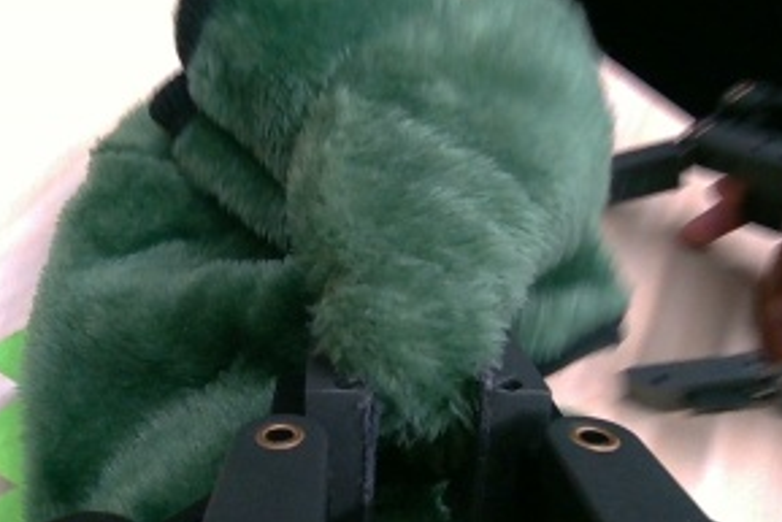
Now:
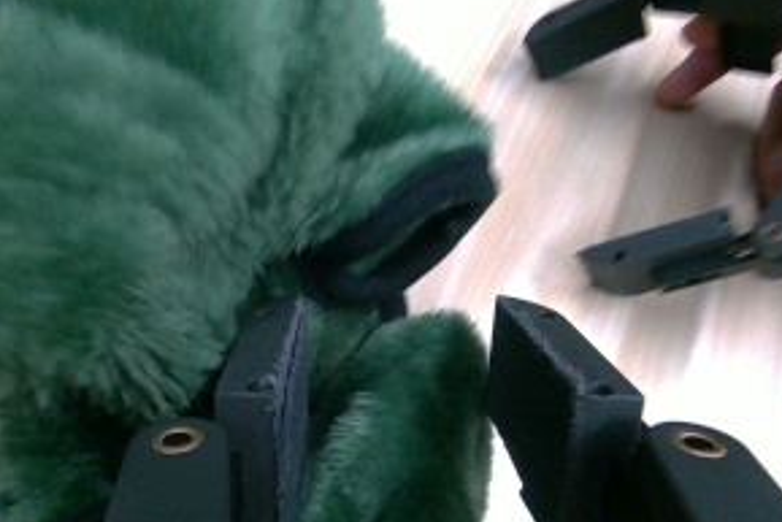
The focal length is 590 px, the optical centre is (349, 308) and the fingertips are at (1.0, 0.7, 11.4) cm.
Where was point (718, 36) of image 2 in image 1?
[744, 195]
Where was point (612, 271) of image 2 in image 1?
[652, 390]
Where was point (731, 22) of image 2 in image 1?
[758, 189]
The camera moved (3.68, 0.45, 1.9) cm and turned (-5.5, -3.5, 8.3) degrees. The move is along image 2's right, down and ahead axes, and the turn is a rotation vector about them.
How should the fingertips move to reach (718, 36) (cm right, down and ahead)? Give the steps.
Match in image 1: (744, 195)
Lens distortion: small
With the camera's turn undone = (744, 195) rotated by (5.5, 3.5, -8.3) degrees = (784, 65)
Shift in x = 784 - 718 = 66 px
Pixels from centre = 784 - 349 = 435 px
Depth = (focal length * move right - pixels from centre * move ahead) / shift = (590 * 3.68 - 435 * 1.9) / 66 = (2171.2 - 826.5) / 66 = 1344.7 / 66 = 20.4 cm
Right of the camera: about 13.0 cm
Down from the camera: about -9.5 cm
From the fingertips = (right, down, depth) - fingertips = (13.0, -9.5, 20.4) - (1.0, 0.7, 11.4) = (12.0, -10.2, 9.0) cm
Between the fingers? no
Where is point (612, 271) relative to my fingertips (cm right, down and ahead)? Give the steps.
Match in image 1: (652, 390)
Lens distortion: small
With the camera's turn undone = (652, 390) rotated by (5.5, 3.5, -8.3) degrees = (702, 286)
Shift in x = 702 - 612 = 90 px
Pixels from centre = 702 - 349 = 353 px
Depth = (focal length * move right - pixels from centre * move ahead) / shift = (590 * 3.68 - 353 * 1.9) / 90 = (2171.2 - 670.7) / 90 = 1500.5 / 90 = 16.7 cm
Right of the camera = (x - centre x) * depth / focal length = (612 - 349) * 16.7 / 590 = 7.4 cm
Down from the camera = (y - centre y) * depth / focal length = (271 - 308) * 16.7 / 590 = -1.0 cm
From the fingertips = (right, down, depth) - fingertips = (7.4, -1.0, 16.7) - (1.0, 0.7, 11.4) = (6.4, -1.7, 5.3) cm
Between the fingers? no
